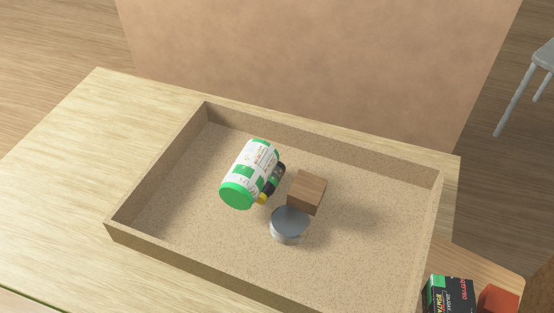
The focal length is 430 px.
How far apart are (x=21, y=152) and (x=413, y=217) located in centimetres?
95.2

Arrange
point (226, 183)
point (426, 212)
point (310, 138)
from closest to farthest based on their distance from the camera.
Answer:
point (226, 183), point (426, 212), point (310, 138)

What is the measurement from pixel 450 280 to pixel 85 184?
803 mm

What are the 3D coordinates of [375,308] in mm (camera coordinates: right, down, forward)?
(184, 284, 794)

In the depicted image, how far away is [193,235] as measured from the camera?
2.948 ft

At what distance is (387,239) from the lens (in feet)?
2.915

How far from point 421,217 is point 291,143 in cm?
34.6

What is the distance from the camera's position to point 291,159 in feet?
3.388

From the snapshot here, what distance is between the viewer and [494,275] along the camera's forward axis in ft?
2.751

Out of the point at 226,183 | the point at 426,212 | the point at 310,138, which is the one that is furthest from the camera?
the point at 310,138

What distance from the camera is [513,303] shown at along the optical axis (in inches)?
29.48

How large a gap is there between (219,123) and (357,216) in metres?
0.430

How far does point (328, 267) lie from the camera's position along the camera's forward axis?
2.786 feet

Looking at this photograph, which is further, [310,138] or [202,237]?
[310,138]

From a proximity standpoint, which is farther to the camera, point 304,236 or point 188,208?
point 188,208

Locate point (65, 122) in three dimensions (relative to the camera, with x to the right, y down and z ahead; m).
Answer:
(-0.560, -0.091, 1.128)

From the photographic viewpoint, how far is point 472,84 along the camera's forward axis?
3.538ft

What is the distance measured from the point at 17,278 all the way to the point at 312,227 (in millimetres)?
600

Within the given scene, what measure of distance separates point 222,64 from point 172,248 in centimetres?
70.5

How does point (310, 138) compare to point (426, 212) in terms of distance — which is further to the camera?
point (310, 138)

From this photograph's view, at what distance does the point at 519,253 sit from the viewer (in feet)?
5.433

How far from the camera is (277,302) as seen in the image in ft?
2.521

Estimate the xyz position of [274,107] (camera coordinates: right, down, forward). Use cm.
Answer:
(-0.7, -16.1, 138.8)
